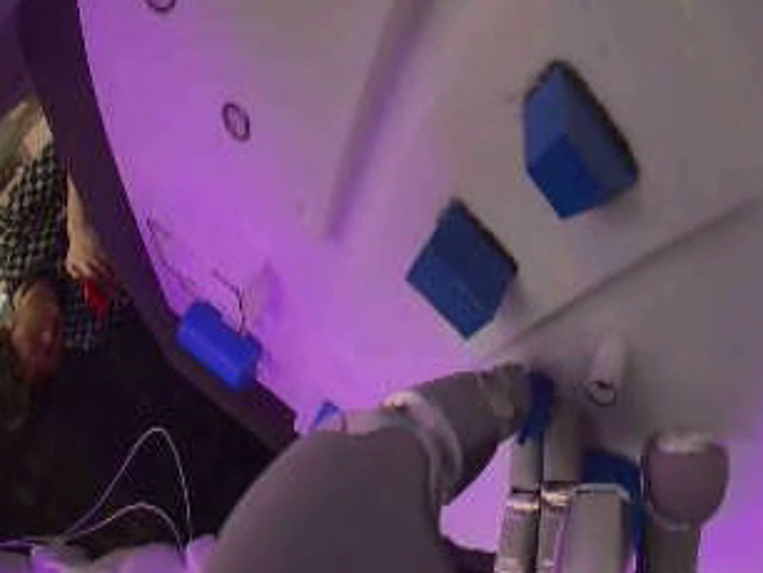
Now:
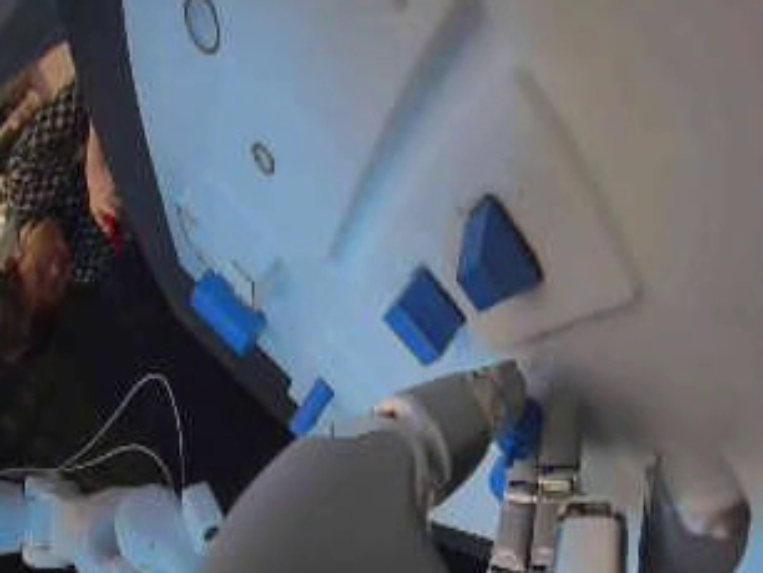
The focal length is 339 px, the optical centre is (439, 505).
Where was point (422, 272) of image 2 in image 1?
[456, 209]
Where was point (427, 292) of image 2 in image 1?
[465, 236]
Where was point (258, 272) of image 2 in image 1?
[243, 279]
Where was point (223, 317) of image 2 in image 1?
[212, 348]
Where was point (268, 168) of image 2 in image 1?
[242, 132]
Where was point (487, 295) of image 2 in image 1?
[573, 192]
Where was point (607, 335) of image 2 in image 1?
[711, 259]
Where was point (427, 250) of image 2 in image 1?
[462, 176]
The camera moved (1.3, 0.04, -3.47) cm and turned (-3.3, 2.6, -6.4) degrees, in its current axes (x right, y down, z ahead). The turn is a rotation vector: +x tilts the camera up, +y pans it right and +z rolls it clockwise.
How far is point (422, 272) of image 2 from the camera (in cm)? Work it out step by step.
Match in image 1: (456, 209)
Lens distortion: too large to triangulate
Depth ≈ 10.2 cm
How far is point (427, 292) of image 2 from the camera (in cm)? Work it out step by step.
Match in image 1: (465, 236)
Lens distortion: too large to triangulate
Depth ≈ 10.3 cm
